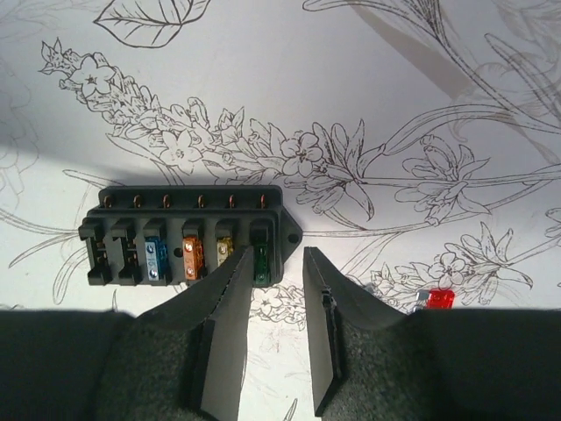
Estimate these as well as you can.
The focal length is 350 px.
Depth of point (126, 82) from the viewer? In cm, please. about 16.7 centimeters
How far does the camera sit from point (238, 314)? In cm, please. about 10.0 centimeters
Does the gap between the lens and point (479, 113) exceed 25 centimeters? nope
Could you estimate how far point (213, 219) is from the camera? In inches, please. about 6.2 inches
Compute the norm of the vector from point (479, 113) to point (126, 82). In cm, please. about 17.0 centimeters
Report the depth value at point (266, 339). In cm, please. about 20.5 centimeters
